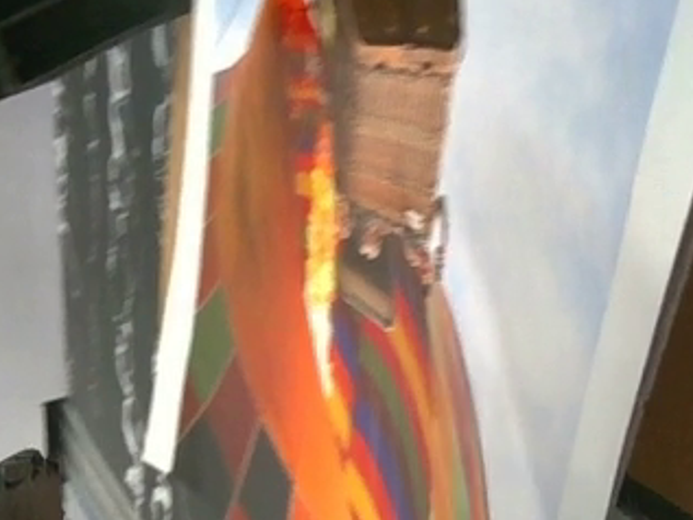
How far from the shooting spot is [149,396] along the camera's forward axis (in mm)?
493

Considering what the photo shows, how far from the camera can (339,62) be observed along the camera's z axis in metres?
0.270

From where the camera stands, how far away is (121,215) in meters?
0.488

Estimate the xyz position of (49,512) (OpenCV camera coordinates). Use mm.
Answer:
(-45, 39, 142)

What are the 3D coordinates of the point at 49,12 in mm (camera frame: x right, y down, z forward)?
(-104, -86, 342)

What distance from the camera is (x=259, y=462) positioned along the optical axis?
14.85 inches

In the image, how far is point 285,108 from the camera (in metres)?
0.312

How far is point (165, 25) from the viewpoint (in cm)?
37.4

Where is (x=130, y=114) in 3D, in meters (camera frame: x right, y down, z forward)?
(-0.102, -0.067, 0.454)

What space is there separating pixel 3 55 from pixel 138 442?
0.840 feet

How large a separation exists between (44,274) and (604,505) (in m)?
0.539

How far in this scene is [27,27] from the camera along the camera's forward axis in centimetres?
33.9

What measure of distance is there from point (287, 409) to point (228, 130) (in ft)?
0.345

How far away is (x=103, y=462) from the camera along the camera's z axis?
1.939 feet

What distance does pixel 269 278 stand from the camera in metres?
0.341
